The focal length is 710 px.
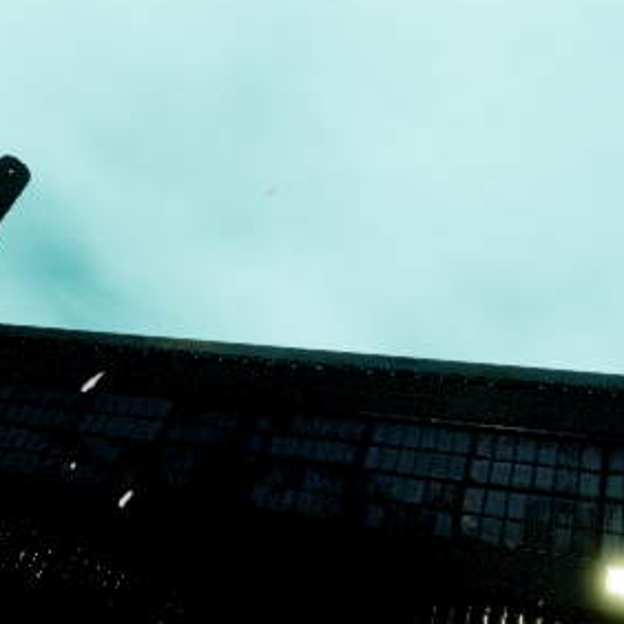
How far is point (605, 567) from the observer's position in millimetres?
6323

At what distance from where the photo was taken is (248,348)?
926 cm

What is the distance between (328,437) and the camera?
27.4ft

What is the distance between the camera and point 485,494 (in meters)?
7.33

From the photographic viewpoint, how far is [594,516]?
22.5 feet

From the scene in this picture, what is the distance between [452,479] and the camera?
756cm

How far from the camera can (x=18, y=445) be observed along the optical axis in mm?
9442
